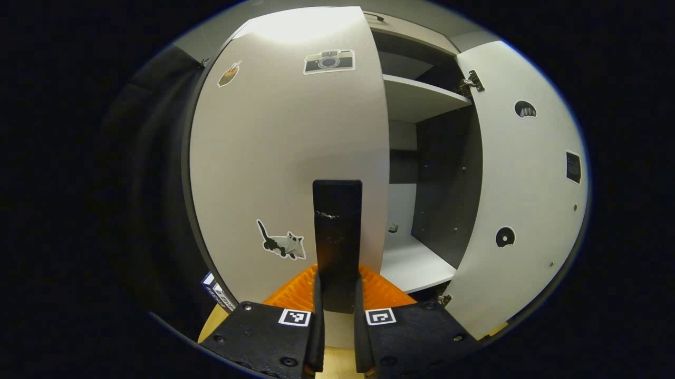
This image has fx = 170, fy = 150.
Prompt: Looking at this photo, what's the depth of the surface at 358,66?
[1] 8.3 centimetres
[2] 12.2 centimetres
Response: 2

Prompt: Looking at this photo, what's the depth of the surface at 397,296?
[1] 39.9 centimetres
[2] 18.3 centimetres
[3] 8.4 centimetres
Response: 3

Prompt: Looking at this photo, what's the depth of the surface at 255,88?
[1] 11.9 centimetres
[2] 6.6 centimetres
[3] 2.1 centimetres
[4] 3.7 centimetres
Response: 1

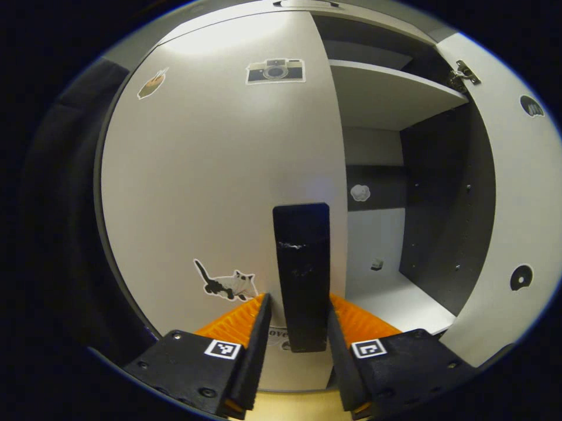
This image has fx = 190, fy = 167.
Prompt: Looking at this photo, what's the depth of the surface at 178,224?
[1] 6.6 centimetres
[2] 14.0 centimetres
Response: 2

Prompt: Looking at this photo, what's the depth of the shoe cabinet at 391,93?
[1] 18.9 centimetres
[2] 9.5 centimetres
Response: 1

Prompt: Looking at this photo, what's the depth of the cat sticker at 226,284?
[1] 14.5 centimetres
[2] 7.5 centimetres
Response: 1

